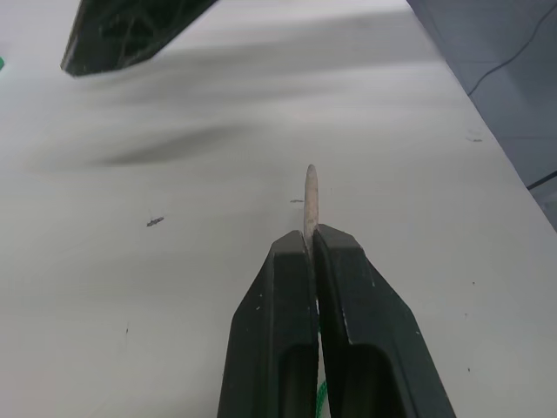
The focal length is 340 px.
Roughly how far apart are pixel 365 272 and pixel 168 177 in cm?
11.5

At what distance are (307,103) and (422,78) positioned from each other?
2.91 inches

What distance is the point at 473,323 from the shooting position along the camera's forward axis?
0.113m

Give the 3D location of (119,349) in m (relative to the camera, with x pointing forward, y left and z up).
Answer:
(0.112, 0.053, -0.047)

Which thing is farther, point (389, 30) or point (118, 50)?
point (389, 30)

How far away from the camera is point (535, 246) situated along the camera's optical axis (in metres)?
0.131

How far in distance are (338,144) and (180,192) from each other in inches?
3.07

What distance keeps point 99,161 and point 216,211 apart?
0.227 feet

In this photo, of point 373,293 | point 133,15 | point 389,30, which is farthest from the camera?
point 389,30

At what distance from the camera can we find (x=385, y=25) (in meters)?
0.236

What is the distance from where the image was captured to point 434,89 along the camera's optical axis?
0.195m

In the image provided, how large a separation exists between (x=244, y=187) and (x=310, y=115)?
58mm

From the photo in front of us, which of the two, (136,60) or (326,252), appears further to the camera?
(136,60)

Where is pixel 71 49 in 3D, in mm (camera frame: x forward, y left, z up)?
(128, 79, 61)

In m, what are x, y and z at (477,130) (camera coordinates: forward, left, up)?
(0.174, -0.102, 0.041)

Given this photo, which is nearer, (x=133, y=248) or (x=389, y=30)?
(x=133, y=248)

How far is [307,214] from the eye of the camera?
12.8 cm

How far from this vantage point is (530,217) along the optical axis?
0.140 m

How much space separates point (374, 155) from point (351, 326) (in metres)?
0.117

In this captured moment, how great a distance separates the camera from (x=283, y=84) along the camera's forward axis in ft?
0.641

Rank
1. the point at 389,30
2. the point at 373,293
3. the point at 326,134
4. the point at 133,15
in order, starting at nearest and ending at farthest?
the point at 373,293
the point at 133,15
the point at 326,134
the point at 389,30

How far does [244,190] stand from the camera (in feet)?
0.496

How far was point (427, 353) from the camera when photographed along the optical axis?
6.0cm
